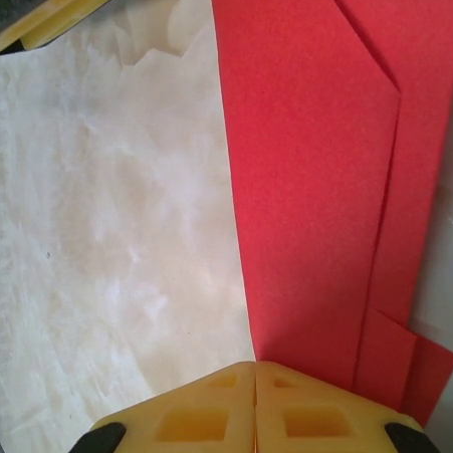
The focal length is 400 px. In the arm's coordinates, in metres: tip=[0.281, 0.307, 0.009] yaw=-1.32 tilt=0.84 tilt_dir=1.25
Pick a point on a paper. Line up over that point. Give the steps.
Paper: pixel (316, 188)
Where the gripper would land: (268, 377)
Error right in the picture ≈ 0.016 m
Error up in the picture ≈ 0.045 m
Picture right, in the arm's axes = (cos(yaw), sin(yaw)) = (cos(-1.32), sin(-1.32)) = (0.248, -0.969)
Picture up, in the arm's axes = (-sin(yaw), cos(yaw)) = (0.969, 0.248)
Move = error right · picture right + error up · picture up = 0.016 · (0.248, -0.969) + 0.045 · (0.969, 0.248) = (0.048, -0.004) m
New position = tip + move = (0.281, 0.307) + (0.048, -0.004) = (0.329, 0.303) m
Length of the move = √(0.048² + (-0.004)²) = 0.048 m
Lined up before moving (within 0.02 m)? 0.048 ≥ 0.02, so no
